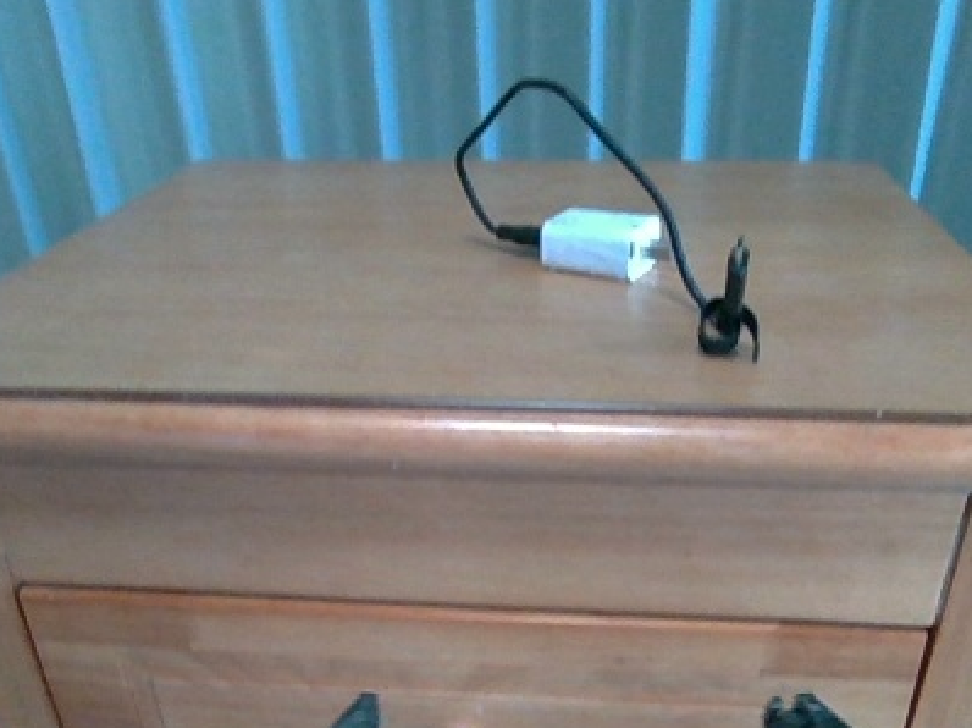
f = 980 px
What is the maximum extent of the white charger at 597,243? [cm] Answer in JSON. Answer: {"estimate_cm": 5.5}
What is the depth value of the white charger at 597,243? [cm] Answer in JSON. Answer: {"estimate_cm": 45.0}
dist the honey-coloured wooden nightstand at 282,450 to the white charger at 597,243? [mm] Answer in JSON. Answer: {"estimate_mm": 191}
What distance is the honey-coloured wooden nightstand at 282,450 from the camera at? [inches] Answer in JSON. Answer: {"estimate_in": 13.6}
